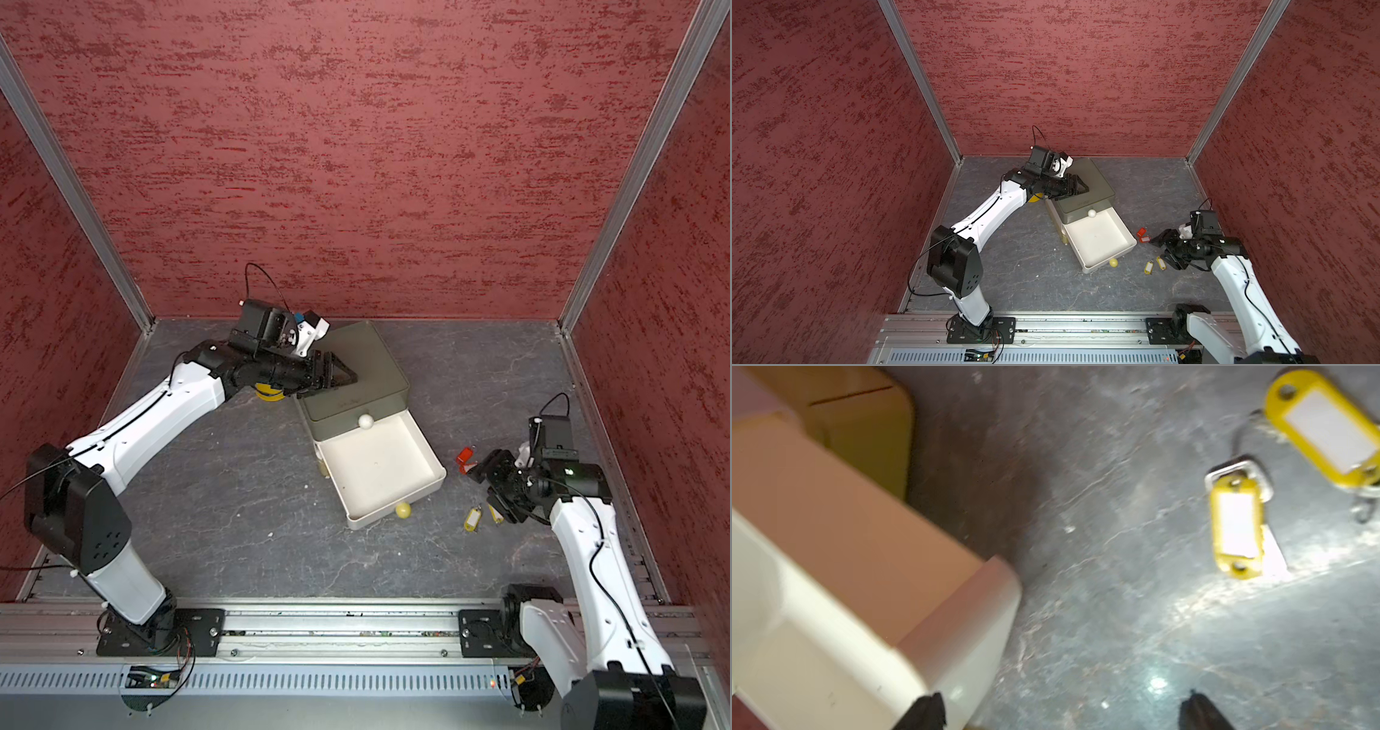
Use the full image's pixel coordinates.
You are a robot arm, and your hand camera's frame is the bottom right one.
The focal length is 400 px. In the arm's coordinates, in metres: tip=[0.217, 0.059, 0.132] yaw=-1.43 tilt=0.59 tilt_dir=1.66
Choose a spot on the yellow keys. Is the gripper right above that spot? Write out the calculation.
Yellow keys: pixel (1326, 428)
Where the gripper would land: (1206, 510)
Offset right in the picture ≈ 0.038 m
Offset up in the picture ≈ 0.044 m
Picture right, in the arm's axes = (cos(yaw), sin(yaw)) = (cos(-1.43), sin(-1.43)) = (0.140, -0.990)
Picture up, in the arm's axes = (-sin(yaw), cos(yaw)) = (0.990, 0.140)
Move = offset right × picture right + offset up × picture up = 0.038 × (0.140, -0.990) + 0.044 × (0.990, 0.140) = (0.049, -0.031) m
New position = tip + move = (0.217, 0.059) + (0.049, -0.031) = (0.266, 0.028) m
Distance to move = √(0.049² + (-0.031)²) = 0.058 m
Lined up (within 0.02 m)? 0.058 ≥ 0.02, so no
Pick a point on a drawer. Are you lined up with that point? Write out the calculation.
Drawer: pixel (812, 538)
Where the gripper would land: (1206, 510)
Offset right in the picture ≈ -0.125 m
Offset up in the picture ≈ 0.001 m
Picture right, in the arm's axes = (cos(yaw), sin(yaw)) = (cos(-1.43), sin(-1.43)) = (0.140, -0.990)
Picture up, in the arm's axes = (-sin(yaw), cos(yaw)) = (0.990, 0.140)
Move = offset right × picture right + offset up × picture up = -0.125 × (0.140, -0.990) + 0.001 × (0.990, 0.140) = (-0.017, 0.124) m
New position = tip + move = (0.217, 0.059) + (-0.017, 0.124) = (0.200, 0.183) m
Distance to move = √((-0.017)² + 0.124²) = 0.125 m
Lined up (within 0.02 m)? 0.125 ≥ 0.02, so no
